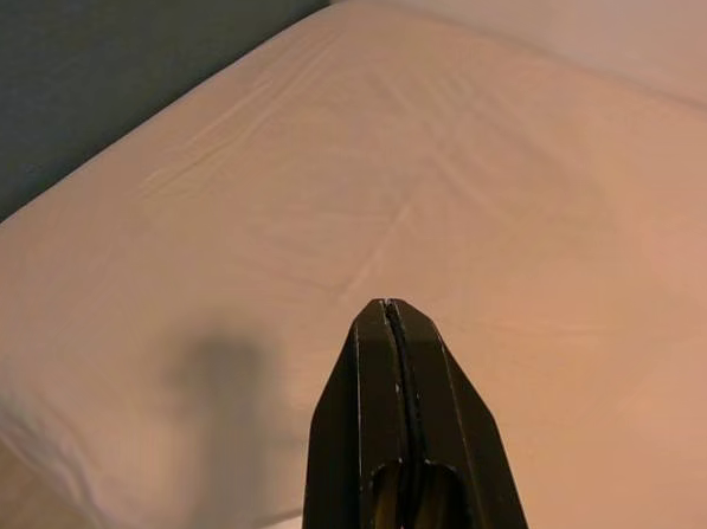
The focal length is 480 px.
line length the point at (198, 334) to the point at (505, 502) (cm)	43.1
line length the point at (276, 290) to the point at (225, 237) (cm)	9.6
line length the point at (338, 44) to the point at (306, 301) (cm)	50.5
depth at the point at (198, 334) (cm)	46.0
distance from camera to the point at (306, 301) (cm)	48.0
